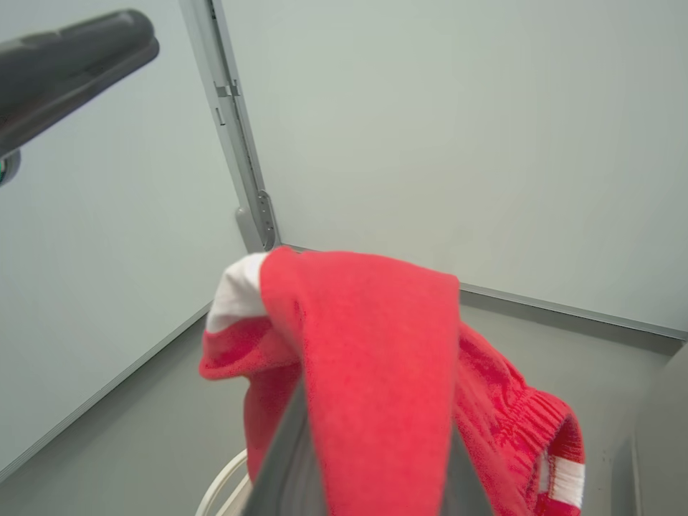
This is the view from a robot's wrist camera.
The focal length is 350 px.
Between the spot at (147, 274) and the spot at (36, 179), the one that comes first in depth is the spot at (36, 179).
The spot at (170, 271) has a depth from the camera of 652 mm.
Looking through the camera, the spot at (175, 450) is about 565 mm away.
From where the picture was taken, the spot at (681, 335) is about 536 mm away.
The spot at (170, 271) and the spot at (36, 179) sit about 249 mm from each other.
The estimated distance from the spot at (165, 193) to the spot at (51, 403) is 371 mm.
